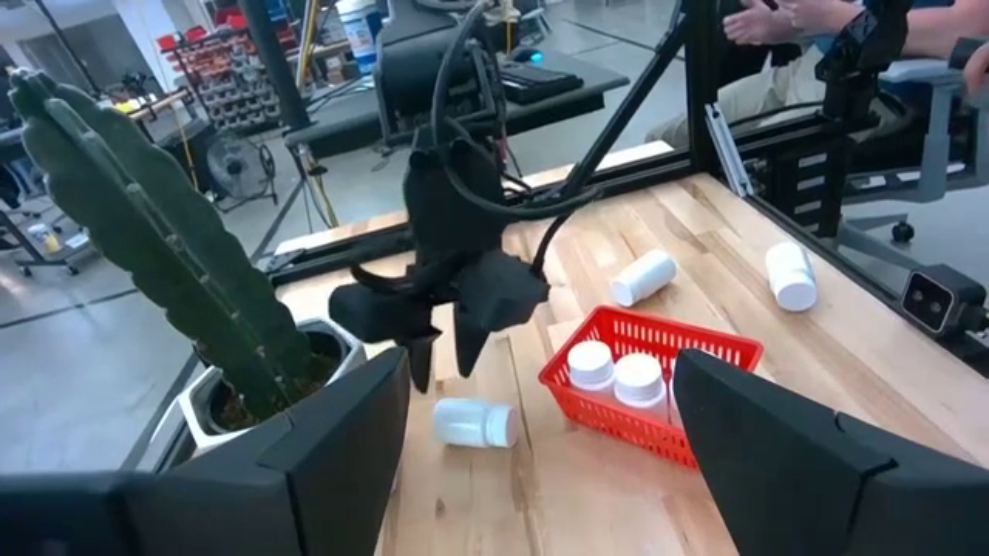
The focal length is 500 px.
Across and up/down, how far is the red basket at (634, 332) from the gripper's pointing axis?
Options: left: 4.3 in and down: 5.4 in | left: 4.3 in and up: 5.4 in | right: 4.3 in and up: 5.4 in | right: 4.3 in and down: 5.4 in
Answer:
right: 4.3 in and down: 5.4 in
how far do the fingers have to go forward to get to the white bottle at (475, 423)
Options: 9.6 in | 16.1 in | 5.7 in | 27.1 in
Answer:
9.6 in
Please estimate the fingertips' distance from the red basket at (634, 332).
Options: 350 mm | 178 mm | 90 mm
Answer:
350 mm
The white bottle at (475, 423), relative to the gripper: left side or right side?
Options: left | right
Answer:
left
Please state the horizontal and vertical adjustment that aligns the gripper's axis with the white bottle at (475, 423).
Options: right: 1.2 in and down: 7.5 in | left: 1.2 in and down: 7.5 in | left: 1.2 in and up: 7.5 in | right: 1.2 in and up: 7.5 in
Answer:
left: 1.2 in and down: 7.5 in
